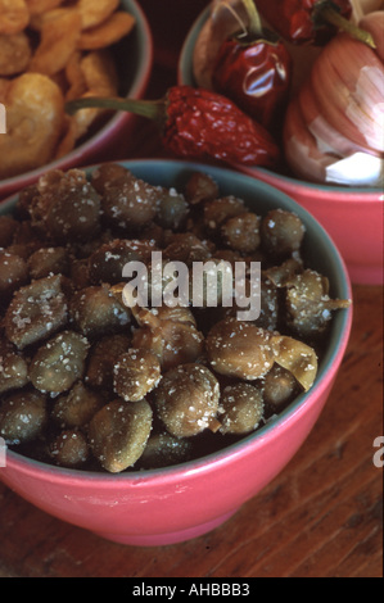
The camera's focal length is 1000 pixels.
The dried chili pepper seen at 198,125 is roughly 1.5 centimetres across.
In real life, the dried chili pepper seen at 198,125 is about 4.9 centimetres long.
